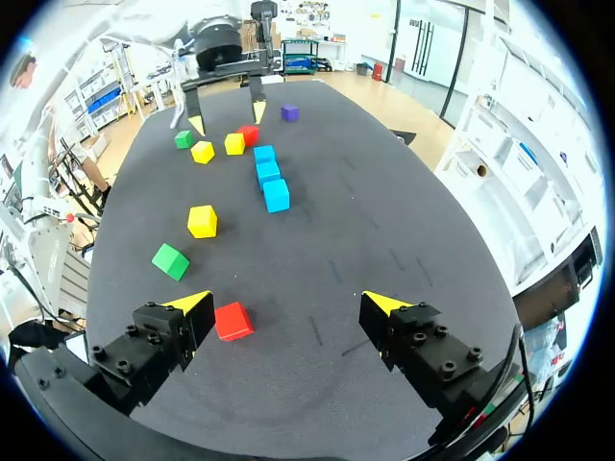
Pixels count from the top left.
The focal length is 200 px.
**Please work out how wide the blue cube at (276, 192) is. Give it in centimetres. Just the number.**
3.1

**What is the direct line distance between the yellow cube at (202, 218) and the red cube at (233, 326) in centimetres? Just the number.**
13.5

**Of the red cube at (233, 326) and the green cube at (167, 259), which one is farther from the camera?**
green cube

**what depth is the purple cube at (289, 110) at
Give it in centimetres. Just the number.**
41.1

